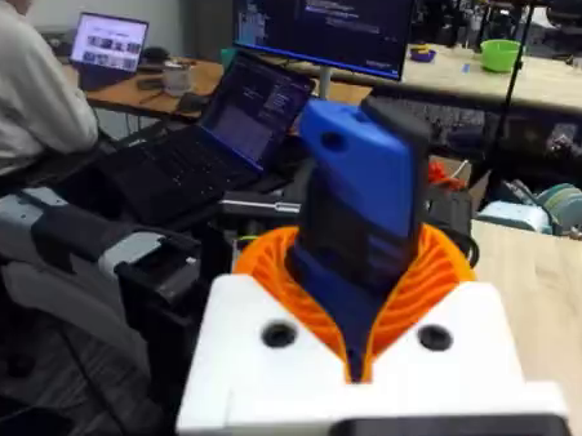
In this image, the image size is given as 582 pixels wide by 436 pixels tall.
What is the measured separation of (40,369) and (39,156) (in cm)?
74.7

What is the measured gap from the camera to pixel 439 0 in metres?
3.765

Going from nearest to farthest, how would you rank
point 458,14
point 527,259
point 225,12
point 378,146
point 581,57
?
1. point 378,146
2. point 527,259
3. point 581,57
4. point 225,12
5. point 458,14

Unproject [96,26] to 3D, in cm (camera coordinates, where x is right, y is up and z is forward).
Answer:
(-74.3, 73.8, 188.4)

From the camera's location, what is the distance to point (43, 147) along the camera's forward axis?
1.450m

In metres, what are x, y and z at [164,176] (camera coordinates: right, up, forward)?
(-0.250, 0.084, 0.974)

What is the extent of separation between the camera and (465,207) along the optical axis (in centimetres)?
84.3

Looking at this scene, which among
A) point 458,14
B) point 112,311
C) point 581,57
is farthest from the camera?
point 458,14

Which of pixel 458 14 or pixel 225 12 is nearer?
pixel 225 12

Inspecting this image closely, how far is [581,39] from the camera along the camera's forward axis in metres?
5.264

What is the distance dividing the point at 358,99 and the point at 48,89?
0.986m

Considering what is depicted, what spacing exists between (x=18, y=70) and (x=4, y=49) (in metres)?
0.054

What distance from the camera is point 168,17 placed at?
9.752 feet

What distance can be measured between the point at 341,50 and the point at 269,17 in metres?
0.270

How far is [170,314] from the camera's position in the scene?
0.371 metres

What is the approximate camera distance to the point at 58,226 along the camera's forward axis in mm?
445

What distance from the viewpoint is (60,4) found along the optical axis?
2.244 meters

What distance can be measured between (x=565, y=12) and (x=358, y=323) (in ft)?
22.311

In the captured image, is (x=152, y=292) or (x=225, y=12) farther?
(x=225, y=12)

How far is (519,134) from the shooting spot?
2405 millimetres

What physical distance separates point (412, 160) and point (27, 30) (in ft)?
4.603

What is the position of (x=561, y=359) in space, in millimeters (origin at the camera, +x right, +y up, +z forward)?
(342, -180, 568)
